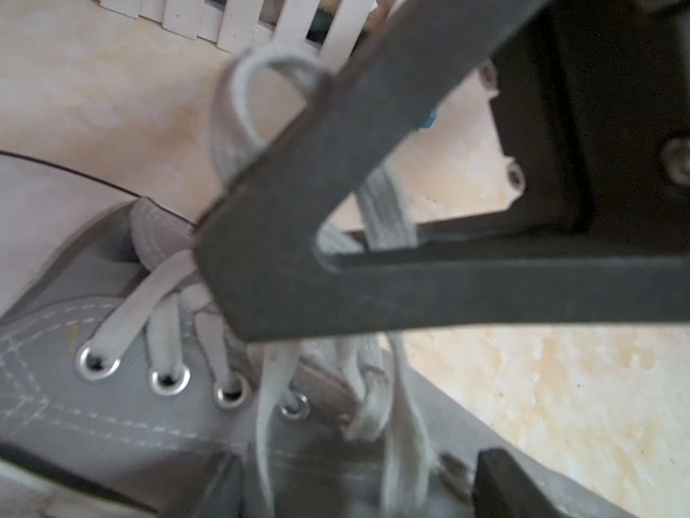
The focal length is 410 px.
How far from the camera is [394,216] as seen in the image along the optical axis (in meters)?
0.06

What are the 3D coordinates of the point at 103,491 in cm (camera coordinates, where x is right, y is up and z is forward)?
(-5.6, -5.0, 9.9)

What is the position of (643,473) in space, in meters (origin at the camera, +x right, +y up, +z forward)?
(0.161, -0.108, 0.223)

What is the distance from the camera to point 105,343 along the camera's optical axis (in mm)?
100

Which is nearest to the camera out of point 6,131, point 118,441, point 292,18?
point 118,441

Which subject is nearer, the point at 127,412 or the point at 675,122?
the point at 675,122

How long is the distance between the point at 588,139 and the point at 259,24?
0.787ft

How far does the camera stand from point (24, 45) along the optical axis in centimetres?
19.2

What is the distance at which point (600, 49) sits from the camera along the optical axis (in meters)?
0.06

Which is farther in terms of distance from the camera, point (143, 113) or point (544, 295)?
point (143, 113)

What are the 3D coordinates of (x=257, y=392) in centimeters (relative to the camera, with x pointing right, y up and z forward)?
(-2.2, -3.2, 10.9)

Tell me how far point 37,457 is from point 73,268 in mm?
41

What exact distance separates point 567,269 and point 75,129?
0.20 m

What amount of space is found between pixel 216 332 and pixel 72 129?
0.430 ft

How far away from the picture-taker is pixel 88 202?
12.2cm

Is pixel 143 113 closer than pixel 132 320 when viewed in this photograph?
No

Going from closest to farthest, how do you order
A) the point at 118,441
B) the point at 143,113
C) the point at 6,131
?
the point at 118,441, the point at 6,131, the point at 143,113

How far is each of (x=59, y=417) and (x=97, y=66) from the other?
0.17 m

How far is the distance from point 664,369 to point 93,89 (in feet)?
1.26

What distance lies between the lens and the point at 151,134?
7.76 inches

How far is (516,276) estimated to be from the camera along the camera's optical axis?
0.178ft

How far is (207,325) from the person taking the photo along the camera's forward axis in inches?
4.25

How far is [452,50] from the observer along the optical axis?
4.6 centimetres
